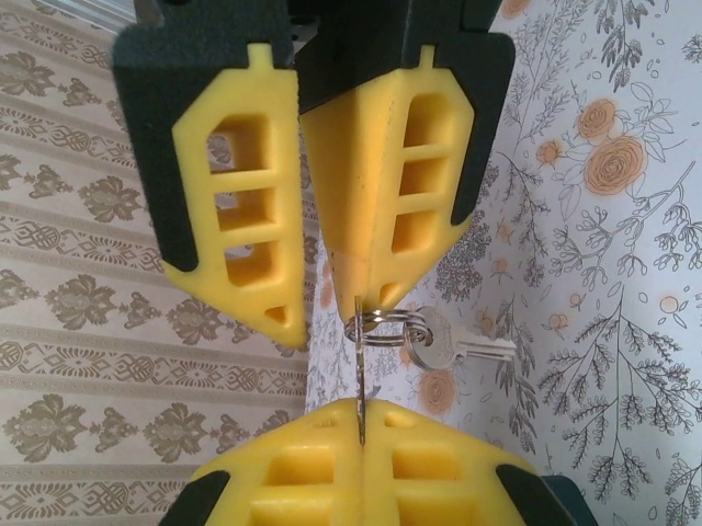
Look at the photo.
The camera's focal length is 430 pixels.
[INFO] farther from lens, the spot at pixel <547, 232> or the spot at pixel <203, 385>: spot at pixel <203, 385>
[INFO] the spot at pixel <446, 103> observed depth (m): 0.080
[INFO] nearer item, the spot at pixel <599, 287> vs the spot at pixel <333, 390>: spot at pixel <599, 287>
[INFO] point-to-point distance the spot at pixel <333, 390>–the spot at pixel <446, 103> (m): 0.487
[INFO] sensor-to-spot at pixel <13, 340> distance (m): 0.467
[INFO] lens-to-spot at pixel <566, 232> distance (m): 0.294
